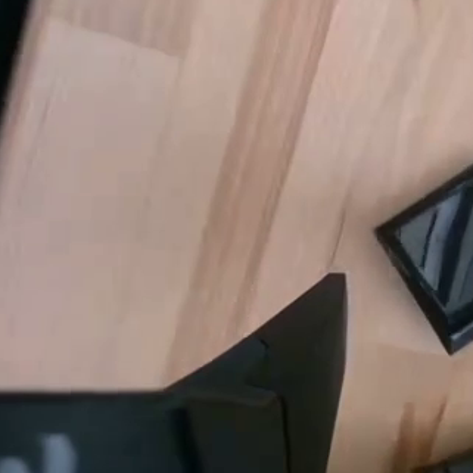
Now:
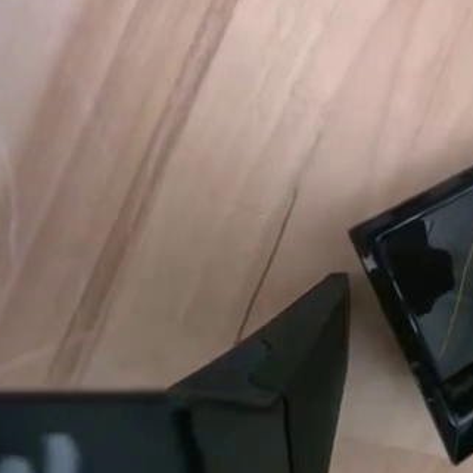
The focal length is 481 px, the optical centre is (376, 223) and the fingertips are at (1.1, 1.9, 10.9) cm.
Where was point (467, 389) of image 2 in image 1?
[460, 317]
